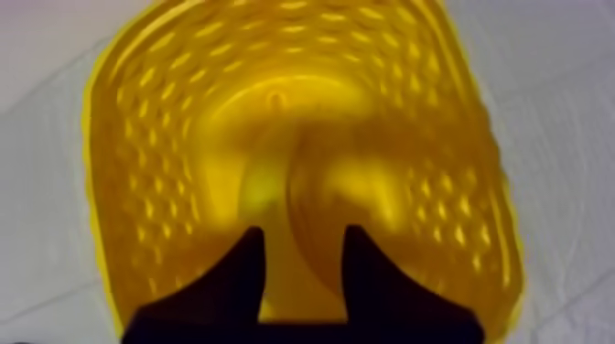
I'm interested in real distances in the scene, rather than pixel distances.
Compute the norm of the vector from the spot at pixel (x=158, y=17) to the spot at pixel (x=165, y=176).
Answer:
Around 4 inches
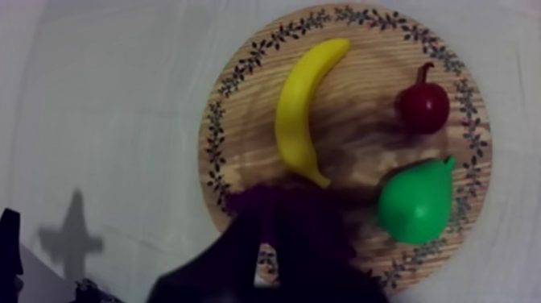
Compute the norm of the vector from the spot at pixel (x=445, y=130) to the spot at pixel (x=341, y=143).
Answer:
Around 4 inches
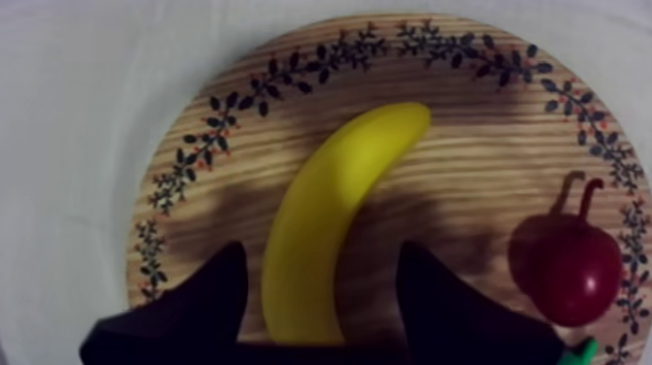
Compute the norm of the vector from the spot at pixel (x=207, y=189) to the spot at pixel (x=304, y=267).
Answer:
Around 3 inches
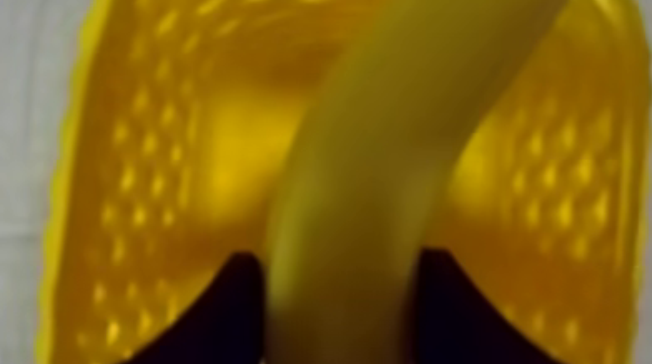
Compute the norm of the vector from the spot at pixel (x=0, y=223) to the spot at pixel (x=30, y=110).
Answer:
Around 2 inches
